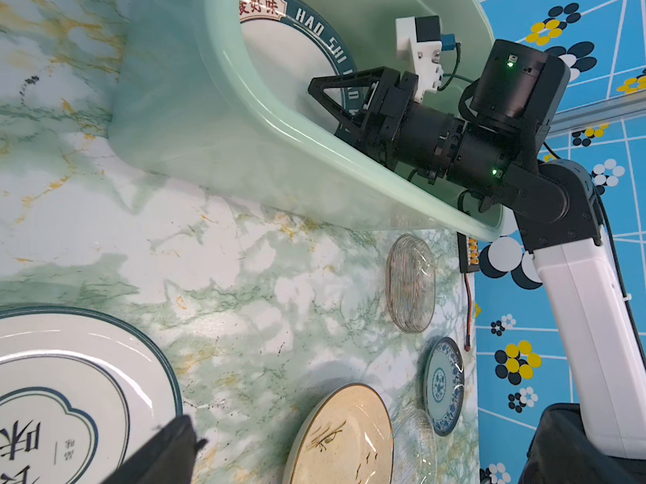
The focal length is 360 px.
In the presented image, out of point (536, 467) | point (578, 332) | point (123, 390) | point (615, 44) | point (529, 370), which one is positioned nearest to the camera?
point (123, 390)

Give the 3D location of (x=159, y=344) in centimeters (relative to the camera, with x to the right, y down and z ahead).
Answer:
(-12.7, 7.5, 30.8)

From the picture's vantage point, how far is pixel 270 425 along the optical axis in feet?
1.236

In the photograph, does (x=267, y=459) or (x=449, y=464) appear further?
(x=449, y=464)

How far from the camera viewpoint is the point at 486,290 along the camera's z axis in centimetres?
83.3

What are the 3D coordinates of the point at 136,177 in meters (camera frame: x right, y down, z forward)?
(-0.145, -0.049, 0.303)

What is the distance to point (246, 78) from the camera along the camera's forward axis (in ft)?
0.486

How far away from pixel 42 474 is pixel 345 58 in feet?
1.421

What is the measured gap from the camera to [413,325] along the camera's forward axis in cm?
58.0

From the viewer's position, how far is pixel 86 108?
0.283m

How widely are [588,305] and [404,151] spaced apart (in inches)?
8.22

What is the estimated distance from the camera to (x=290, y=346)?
1.313ft

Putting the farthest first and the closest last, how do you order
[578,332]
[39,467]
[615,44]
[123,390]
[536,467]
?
[615,44]
[536,467]
[578,332]
[123,390]
[39,467]

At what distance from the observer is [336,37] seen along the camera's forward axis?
0.409 m

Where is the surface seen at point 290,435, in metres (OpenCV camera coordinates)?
(-0.030, 0.189, 0.394)

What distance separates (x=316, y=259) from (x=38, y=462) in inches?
10.74

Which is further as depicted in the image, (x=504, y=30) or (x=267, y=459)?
(x=504, y=30)

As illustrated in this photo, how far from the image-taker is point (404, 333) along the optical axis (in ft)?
1.876

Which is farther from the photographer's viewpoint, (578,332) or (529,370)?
(529,370)

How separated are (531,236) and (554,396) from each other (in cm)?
57.0

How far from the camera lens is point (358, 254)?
0.499 m

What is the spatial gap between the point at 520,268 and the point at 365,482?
1.850 ft

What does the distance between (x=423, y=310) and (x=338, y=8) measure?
44.7 centimetres
